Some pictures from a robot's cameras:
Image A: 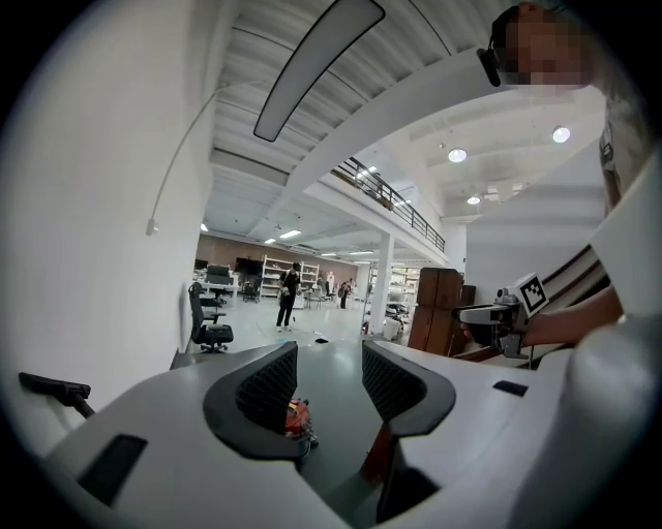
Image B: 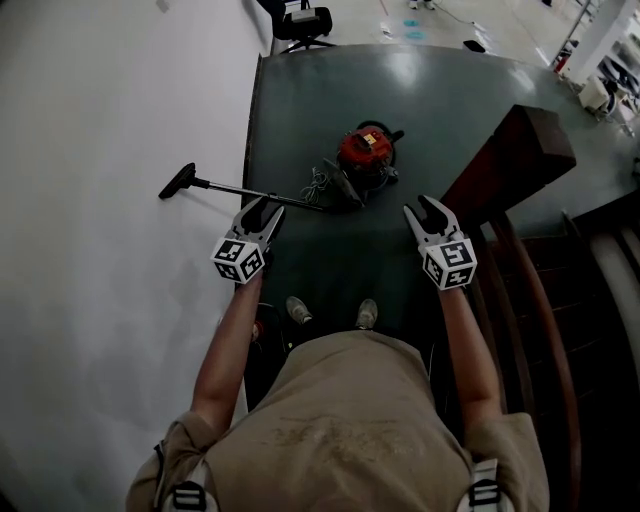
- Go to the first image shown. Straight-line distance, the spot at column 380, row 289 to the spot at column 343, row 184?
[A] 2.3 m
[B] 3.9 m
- A
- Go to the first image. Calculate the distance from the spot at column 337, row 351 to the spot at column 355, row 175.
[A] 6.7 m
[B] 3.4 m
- B
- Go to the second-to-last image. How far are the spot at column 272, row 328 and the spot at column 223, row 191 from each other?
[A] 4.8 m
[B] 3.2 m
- B
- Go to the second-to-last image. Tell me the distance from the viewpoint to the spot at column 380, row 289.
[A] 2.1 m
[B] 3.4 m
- B
